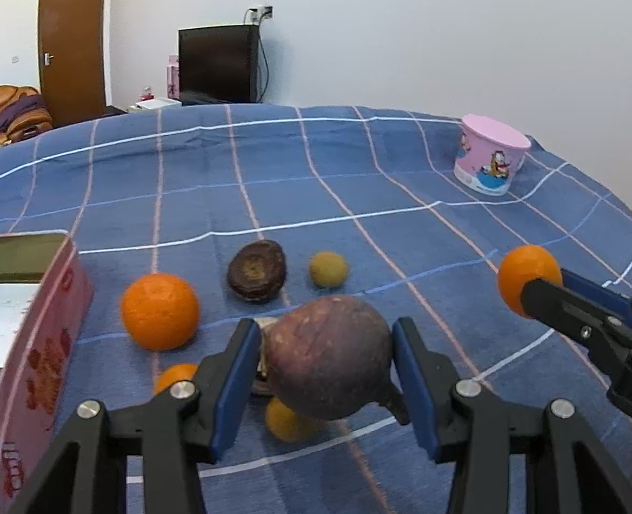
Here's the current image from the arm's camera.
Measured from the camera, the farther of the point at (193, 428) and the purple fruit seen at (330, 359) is the purple fruit seen at (330, 359).
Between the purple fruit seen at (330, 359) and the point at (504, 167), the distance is 15.2 in.
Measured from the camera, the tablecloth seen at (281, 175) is 14.4 in away.
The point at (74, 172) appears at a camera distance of 12.1 in.
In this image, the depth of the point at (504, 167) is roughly 14.4 in.
